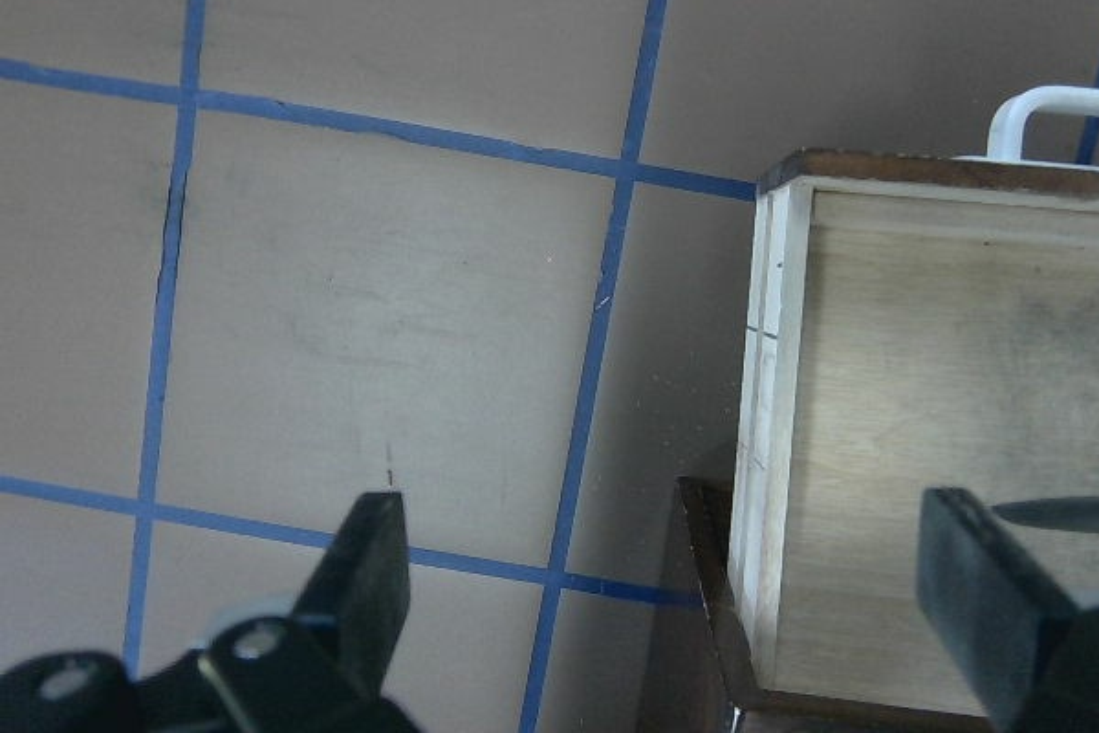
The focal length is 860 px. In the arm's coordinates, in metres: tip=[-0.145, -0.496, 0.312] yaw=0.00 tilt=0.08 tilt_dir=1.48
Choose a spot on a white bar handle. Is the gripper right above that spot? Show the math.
White bar handle: pixel (1052, 99)
Spot straight below the gripper: (631, 288)
Offset right in the picture ≈ 0.178 m
Offset up in the picture ≈ 0.089 m
Picture right, in the arm's axes = (cos(yaw), sin(yaw)) = (cos(0.00), sin(0.00)) = (1.000, 0.000)
Picture up, in the arm's axes = (-sin(yaw), cos(yaw)) = (0.000, 1.000)
Move = offset right × picture right + offset up × picture up = 0.178 × (1.000, 0.000) + 0.089 × (0.000, 1.000) = (0.178, 0.089) m
Goal = tip + move = (-0.145, -0.496) + (0.178, 0.089) = (0.033, -0.407) m
Distance to move = √(0.178² + 0.089²) = 0.199 m
Lined up (within 0.02 m)? 0.199 ≥ 0.02, so no
